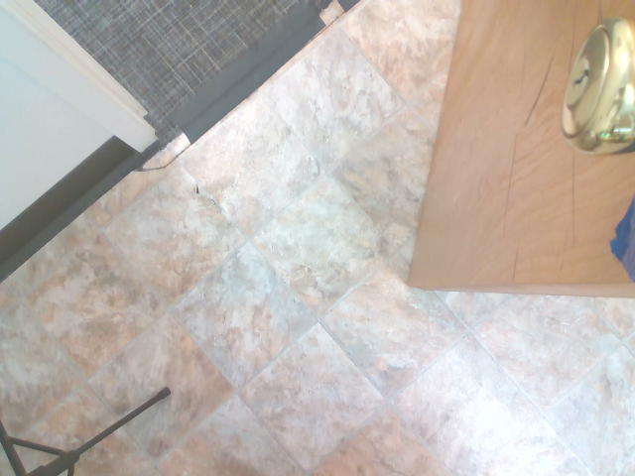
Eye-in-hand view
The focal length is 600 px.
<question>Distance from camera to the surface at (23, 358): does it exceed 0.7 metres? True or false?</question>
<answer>True</answer>
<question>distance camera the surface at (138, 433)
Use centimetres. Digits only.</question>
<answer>114.2</answer>
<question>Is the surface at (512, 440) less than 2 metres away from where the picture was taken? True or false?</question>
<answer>True</answer>
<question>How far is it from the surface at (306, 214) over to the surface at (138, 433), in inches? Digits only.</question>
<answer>20.5</answer>
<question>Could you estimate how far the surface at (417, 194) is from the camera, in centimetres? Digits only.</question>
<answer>116.9</answer>
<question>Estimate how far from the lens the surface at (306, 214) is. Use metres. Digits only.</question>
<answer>1.166</answer>
